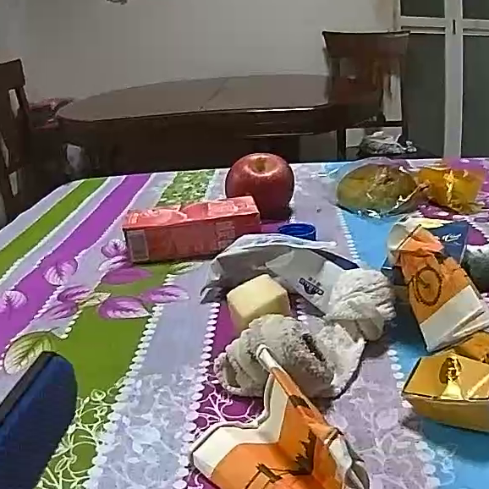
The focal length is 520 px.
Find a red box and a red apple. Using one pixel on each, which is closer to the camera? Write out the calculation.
Red box: at (193, 229), depth ≈ 48.4 cm
Red apple: at (260, 178), depth ≈ 57.4 cm
Depths: 48.4 < 57.4
Closer: red box
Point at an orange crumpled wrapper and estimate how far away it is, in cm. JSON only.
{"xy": [286, 458], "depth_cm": 23.3}
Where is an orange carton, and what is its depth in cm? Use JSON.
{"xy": [438, 293], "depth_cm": 30.9}
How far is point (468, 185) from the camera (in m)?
0.586
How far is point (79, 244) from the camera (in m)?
0.535
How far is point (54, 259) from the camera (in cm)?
49.7
